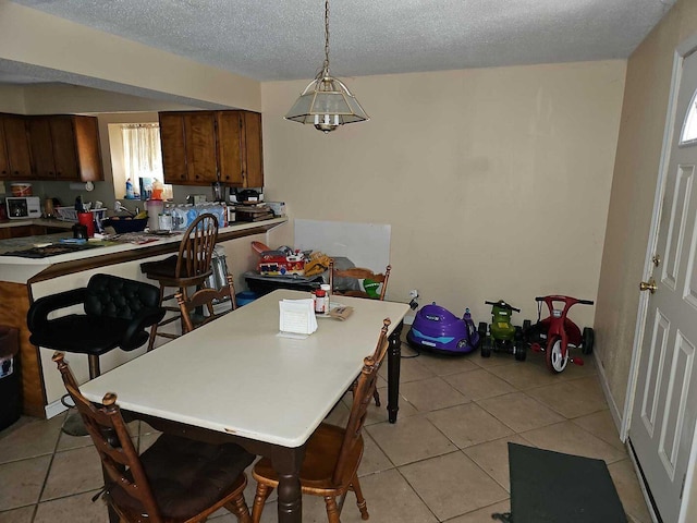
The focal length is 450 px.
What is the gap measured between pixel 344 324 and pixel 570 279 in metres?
2.52

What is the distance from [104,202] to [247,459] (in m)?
4.97

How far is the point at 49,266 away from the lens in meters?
2.65

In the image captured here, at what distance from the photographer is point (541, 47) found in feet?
10.3

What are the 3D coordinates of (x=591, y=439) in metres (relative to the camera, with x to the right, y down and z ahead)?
(1.41, 1.03, 2.58)

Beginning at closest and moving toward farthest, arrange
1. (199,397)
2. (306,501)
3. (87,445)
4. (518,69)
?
1. (199,397)
2. (306,501)
3. (87,445)
4. (518,69)

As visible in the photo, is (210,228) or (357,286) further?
(357,286)

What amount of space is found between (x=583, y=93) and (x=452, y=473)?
10.0 ft

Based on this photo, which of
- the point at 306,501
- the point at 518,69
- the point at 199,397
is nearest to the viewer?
the point at 199,397

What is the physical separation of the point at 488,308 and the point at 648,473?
7.00ft

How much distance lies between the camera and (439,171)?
4.10 meters

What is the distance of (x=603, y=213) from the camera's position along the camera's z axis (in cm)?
367

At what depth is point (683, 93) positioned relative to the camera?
2080mm

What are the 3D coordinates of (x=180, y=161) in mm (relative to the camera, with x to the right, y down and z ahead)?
(-1768, -1047, 4684)

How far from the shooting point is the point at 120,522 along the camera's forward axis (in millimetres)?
1645

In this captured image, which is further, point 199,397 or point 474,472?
point 474,472

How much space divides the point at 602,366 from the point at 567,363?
306mm

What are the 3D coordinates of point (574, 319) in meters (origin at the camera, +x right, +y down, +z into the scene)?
(1.98, 0.51, 3.91)

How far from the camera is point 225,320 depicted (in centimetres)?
229

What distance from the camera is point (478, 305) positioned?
419 cm

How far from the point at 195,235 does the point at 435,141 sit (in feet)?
7.43

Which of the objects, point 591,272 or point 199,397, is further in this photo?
point 591,272

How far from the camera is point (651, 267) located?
232cm
